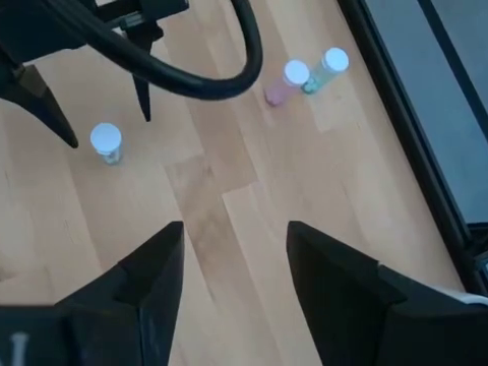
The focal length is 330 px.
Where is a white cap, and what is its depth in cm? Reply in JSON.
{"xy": [106, 133], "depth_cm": 28.6}
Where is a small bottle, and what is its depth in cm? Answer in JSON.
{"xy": [285, 86], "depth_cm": 34.3}
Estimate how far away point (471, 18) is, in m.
1.645
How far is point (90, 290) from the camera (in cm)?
6.3
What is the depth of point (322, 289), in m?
0.081
